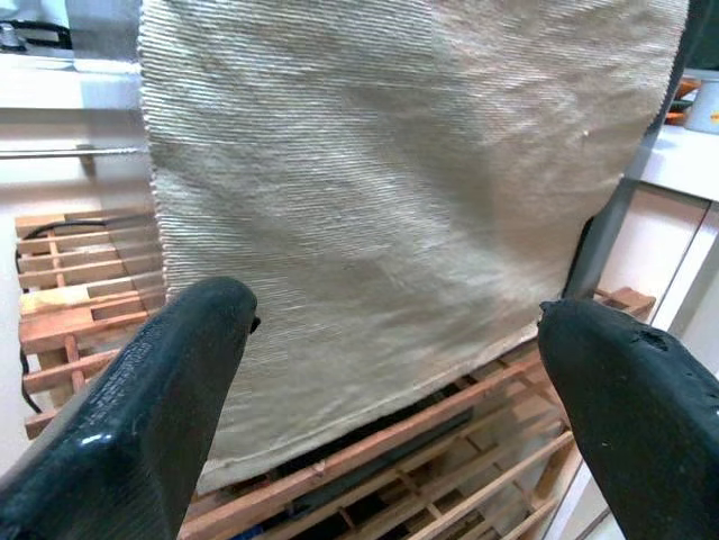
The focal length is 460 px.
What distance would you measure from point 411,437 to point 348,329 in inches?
5.01

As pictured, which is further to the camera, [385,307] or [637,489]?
[385,307]

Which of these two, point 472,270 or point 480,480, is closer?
point 472,270

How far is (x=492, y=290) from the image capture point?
321 mm

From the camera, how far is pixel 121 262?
18.88 inches

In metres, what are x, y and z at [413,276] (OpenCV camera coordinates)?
(0.033, 0.007, 0.262)

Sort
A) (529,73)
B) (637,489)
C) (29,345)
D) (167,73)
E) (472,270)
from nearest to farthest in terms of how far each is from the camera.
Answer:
(637,489) < (167,73) < (529,73) < (472,270) < (29,345)

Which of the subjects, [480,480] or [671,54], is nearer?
[671,54]

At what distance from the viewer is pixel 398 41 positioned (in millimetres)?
191

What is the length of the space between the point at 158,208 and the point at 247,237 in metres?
0.04

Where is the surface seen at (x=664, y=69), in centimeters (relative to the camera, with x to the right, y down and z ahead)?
(21.0, -13.3, 30.5)

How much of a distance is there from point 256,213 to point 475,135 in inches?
4.92

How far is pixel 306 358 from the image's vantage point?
24.8cm

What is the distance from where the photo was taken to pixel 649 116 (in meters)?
0.32

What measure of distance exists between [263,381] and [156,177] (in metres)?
0.12

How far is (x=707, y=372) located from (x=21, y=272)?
0.57 meters

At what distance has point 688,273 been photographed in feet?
1.66

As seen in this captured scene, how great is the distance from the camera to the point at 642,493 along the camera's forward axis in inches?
2.77

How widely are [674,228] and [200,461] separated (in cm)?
58.1

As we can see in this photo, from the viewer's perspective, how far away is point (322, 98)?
186mm

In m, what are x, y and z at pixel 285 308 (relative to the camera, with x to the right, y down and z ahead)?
(-0.035, 0.022, 0.225)

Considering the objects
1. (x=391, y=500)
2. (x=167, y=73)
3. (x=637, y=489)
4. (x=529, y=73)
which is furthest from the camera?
(x=391, y=500)

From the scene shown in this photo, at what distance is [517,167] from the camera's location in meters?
0.27
